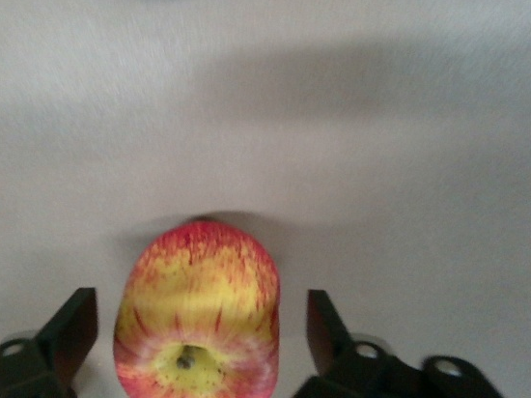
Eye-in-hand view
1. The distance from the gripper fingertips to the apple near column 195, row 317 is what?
4.1 cm
